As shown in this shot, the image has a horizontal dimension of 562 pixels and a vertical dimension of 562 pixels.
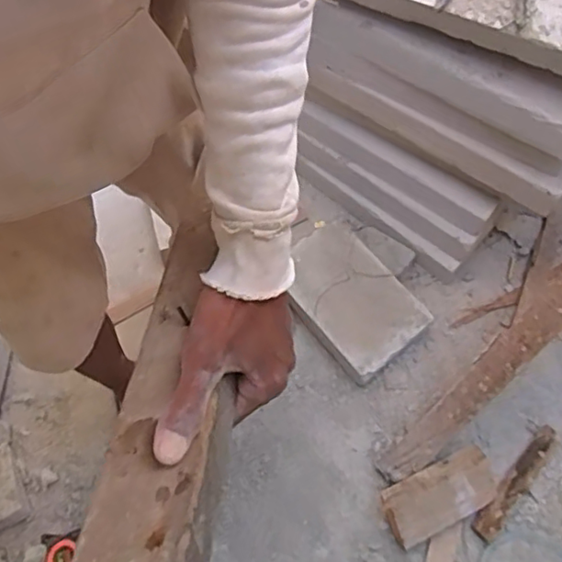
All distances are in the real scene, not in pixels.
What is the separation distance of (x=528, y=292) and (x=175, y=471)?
3.716 feet

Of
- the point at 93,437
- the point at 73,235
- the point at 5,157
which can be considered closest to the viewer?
the point at 5,157

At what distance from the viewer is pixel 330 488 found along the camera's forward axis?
4.013ft

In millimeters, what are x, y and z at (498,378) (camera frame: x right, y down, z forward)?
(374, 154, 1087)

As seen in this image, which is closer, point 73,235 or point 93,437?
point 73,235

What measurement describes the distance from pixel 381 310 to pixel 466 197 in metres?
0.290

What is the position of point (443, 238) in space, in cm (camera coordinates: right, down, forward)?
(34.3, -10.3, 127.0)

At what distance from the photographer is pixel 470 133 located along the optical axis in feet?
3.377

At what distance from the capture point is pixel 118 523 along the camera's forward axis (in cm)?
37.4

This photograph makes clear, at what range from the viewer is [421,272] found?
1.350 metres

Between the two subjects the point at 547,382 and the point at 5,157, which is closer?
the point at 5,157

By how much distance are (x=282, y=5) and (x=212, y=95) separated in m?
0.074

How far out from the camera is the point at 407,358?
1304 mm

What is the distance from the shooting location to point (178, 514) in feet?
1.211

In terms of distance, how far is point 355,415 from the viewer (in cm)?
126.8

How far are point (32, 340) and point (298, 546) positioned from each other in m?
0.691

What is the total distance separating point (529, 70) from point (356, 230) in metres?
0.579

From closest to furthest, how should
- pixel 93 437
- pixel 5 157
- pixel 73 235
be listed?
pixel 5 157
pixel 73 235
pixel 93 437

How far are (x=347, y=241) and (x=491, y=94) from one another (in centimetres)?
49.0

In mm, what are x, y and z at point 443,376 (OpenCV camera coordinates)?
(328, 177, 1268)

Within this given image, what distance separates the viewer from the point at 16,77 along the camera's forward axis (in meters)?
0.337

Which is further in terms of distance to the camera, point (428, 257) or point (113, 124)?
point (428, 257)

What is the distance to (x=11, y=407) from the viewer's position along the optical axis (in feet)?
4.173
